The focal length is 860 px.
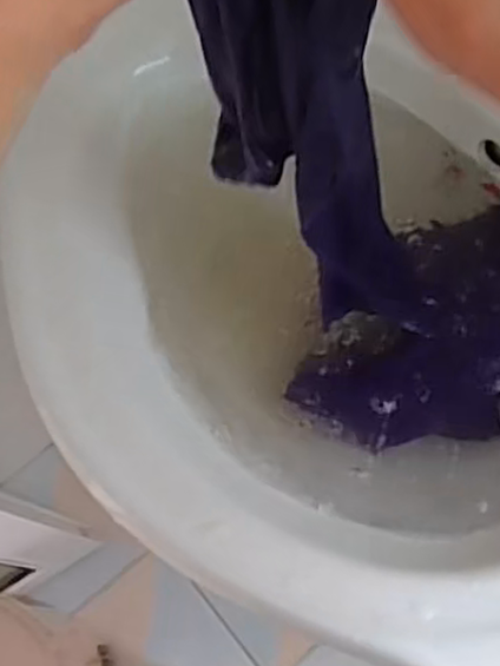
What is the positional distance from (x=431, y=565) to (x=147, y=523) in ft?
0.503

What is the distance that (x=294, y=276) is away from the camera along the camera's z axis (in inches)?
21.34

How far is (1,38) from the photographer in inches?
8.40

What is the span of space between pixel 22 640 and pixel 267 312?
0.600m

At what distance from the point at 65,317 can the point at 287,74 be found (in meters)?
0.239

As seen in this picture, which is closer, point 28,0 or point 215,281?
point 28,0

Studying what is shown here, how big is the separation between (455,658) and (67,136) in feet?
1.270

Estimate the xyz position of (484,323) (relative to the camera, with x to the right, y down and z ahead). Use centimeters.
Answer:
(14.5, -0.6, 52.5)

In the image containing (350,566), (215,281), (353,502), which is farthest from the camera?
(215,281)

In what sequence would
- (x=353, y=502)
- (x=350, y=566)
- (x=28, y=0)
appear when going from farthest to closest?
(x=353, y=502)
(x=350, y=566)
(x=28, y=0)

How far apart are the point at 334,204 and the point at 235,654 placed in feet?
2.939

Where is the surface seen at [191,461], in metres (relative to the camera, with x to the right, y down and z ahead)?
(-0.033, 0.074, 0.491)

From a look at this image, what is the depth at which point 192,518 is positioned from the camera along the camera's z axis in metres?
0.467

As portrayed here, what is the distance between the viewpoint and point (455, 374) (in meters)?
0.516

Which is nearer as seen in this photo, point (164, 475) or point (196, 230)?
point (164, 475)

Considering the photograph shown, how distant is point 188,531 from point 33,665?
587 mm

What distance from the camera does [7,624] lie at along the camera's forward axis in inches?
37.72

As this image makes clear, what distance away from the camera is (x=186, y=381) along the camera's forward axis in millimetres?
547

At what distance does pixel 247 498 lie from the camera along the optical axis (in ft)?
1.578

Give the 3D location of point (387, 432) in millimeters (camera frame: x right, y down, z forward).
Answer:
(82, 60, 509)

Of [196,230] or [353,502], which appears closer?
[353,502]

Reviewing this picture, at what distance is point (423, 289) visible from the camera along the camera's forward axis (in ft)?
1.763

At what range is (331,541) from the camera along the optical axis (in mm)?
465
